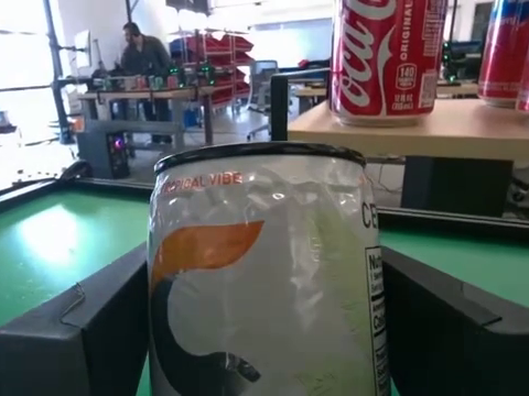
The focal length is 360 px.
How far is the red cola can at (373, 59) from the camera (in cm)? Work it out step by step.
Physical size ~ 5.8 cm
Endpoints: (335, 56), (437, 66)
Size in pixels = sqrt((437 - 335)**2 + (66 - 56)**2) = 102 px
Distance from the camera = focal length * physical size / size in pixels = 360 * 5.8 / 102 = 20.5 cm
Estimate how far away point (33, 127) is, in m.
3.96
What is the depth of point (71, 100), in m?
3.58
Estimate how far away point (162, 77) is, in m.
3.18
